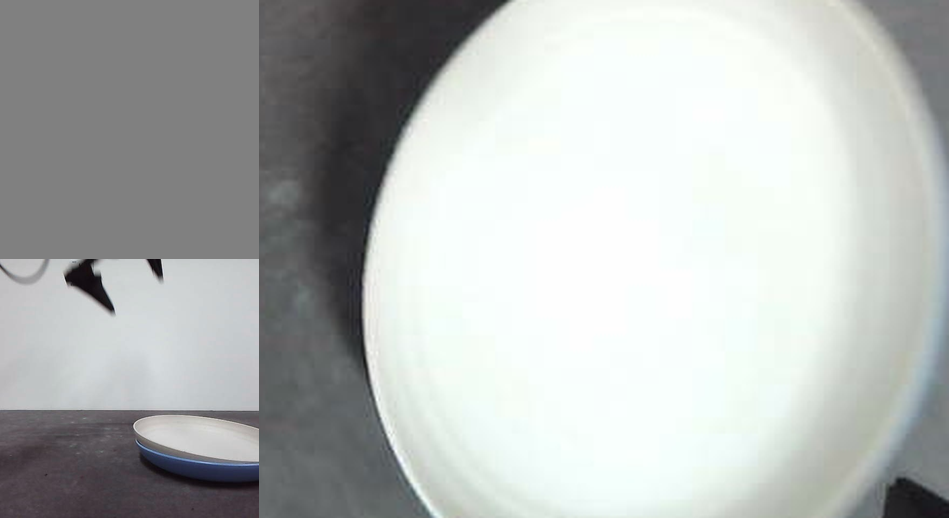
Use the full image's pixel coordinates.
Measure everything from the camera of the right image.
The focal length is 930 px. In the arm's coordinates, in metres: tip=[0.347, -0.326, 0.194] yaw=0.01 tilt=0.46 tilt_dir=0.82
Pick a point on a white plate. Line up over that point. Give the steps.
White plate: at (662, 265)
Going straight down, the gripper lands at: (383, 378)
Offset right in the image ≈ 0.096 m
Offset up in the image ≈ 0.030 m
Image right, in the arm's axes = (cos(yaw), sin(yaw)) = (cos(0.01), sin(0.01)) = (1.000, 0.010)
Image up, in the arm's axes = (-sin(yaw), cos(yaw)) = (-0.010, 1.000)
Move = offset right * image right + offset up * image up = 0.096 * (1.000, 0.010) + 0.030 * (-0.010, 1.000) = (0.096, 0.031) m
Goal = tip + move = (0.347, -0.326) + (0.096, 0.031) = (0.443, -0.295) m
Distance to move = sqrt(0.096^2 + 0.031^2) = 0.101 m
Already lined up (within 0.02 m)? 0.101 >= 0.02, so no
